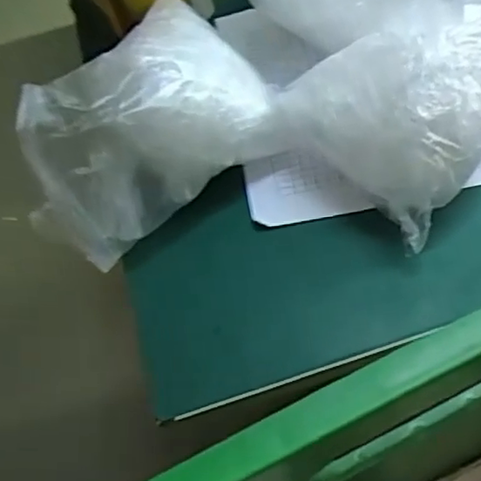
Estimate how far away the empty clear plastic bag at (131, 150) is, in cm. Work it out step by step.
Endpoints: (31, 222), (251, 65)
True size ≈ 16.2 cm
Apparent size = √((251 − 31)² + (222 − 65)²) = 270 px
Focal length ≈ 630 px
Depth = focal length × true size ÷ apparent size = 630 × 16.2 ÷ 270 = 37.8 cm
